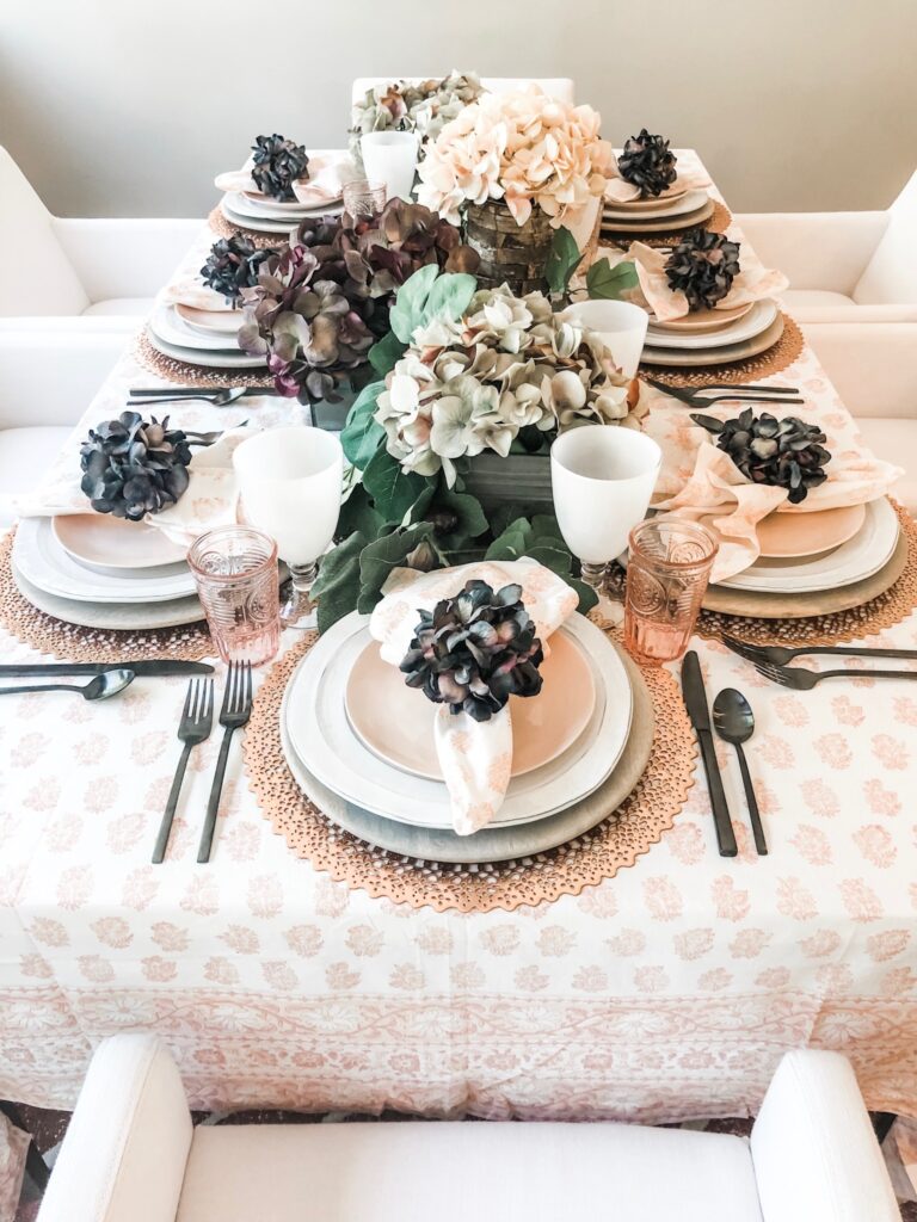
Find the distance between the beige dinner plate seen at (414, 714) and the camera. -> 117.3 cm
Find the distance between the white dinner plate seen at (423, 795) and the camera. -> 110.7 cm
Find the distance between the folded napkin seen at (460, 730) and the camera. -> 109.9 cm
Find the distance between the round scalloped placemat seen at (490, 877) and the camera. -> 109.3 cm
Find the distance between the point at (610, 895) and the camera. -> 108.5 cm
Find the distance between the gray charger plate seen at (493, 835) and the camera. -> 109.9 cm
